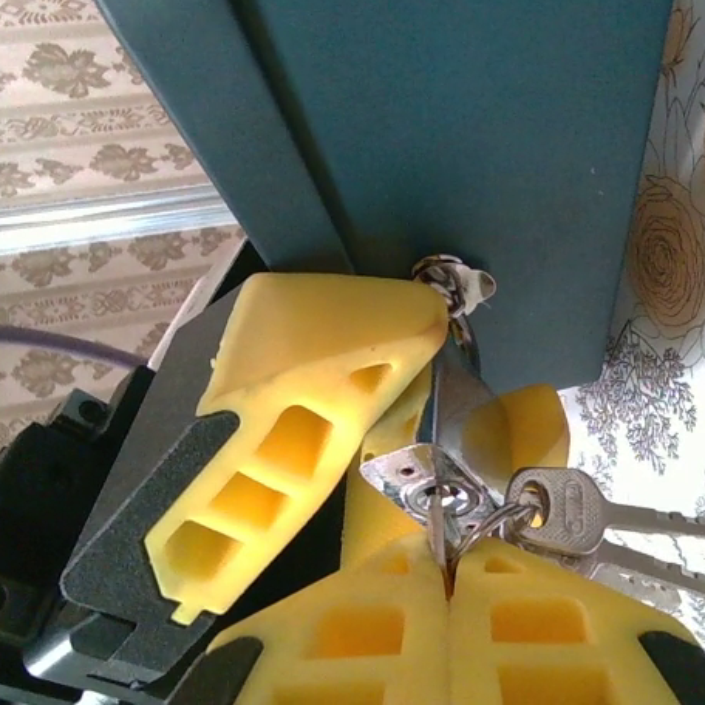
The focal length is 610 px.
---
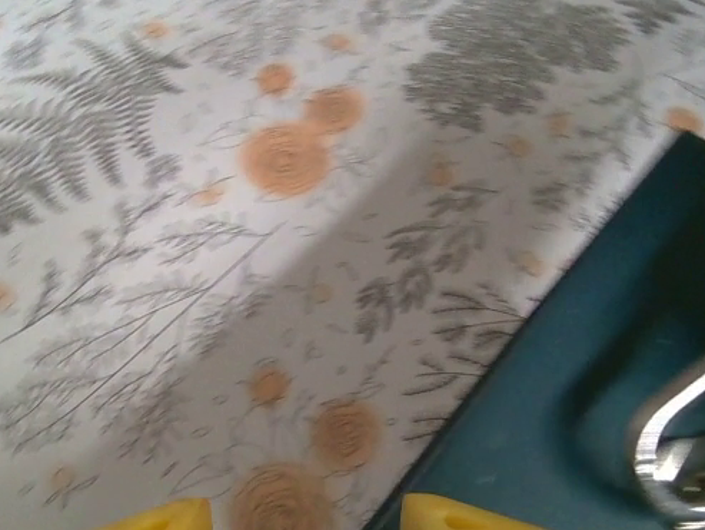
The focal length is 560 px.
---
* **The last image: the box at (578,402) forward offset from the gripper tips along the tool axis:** 1 inch
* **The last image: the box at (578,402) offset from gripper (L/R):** 2 inches to the right
